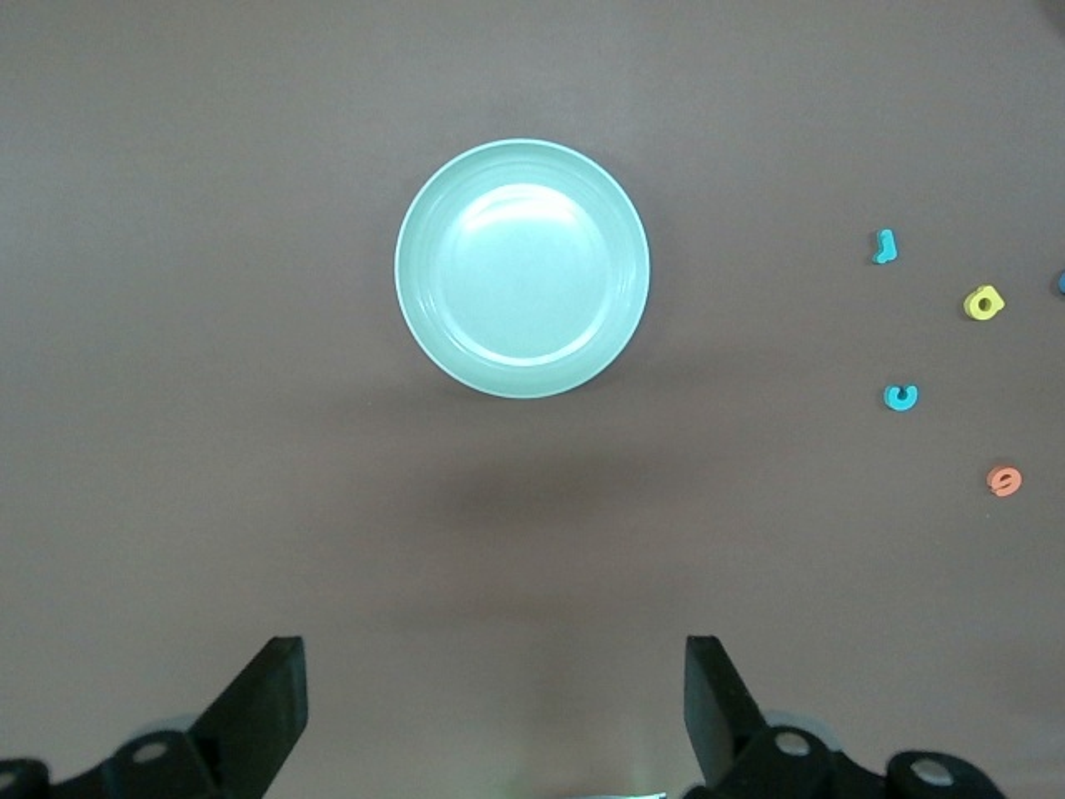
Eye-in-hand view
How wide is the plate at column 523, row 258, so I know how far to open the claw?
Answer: Roughly 19.6 centimetres.
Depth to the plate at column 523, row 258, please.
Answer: Estimated at 51.4 centimetres.
